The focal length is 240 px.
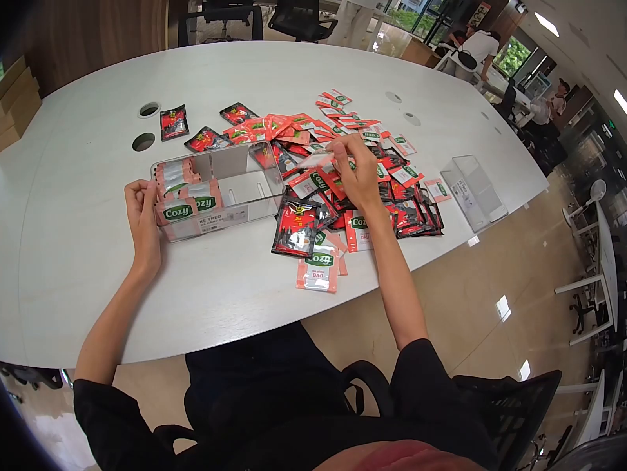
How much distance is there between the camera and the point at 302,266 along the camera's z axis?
388mm

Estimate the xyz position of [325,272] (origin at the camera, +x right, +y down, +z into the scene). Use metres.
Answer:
(0.019, 0.059, 0.387)

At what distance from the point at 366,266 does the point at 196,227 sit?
29.2 cm

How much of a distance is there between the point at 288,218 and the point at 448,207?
1.346ft

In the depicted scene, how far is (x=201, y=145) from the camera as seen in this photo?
0.424m

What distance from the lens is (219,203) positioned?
0.350 m

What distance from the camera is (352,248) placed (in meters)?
0.433

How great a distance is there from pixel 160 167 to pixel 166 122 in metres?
0.210

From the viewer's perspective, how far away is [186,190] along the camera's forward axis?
317 millimetres

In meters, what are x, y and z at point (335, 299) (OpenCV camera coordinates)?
(0.035, 0.105, 0.383)

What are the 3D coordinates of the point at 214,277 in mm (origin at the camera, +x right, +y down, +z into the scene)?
(-153, 66, 347)

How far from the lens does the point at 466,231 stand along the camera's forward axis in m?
0.529

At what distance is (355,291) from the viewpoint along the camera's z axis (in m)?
0.396

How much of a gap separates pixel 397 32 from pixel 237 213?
1142.3 cm

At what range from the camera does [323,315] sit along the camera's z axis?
42.10 inches

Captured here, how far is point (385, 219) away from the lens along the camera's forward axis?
1.299 ft
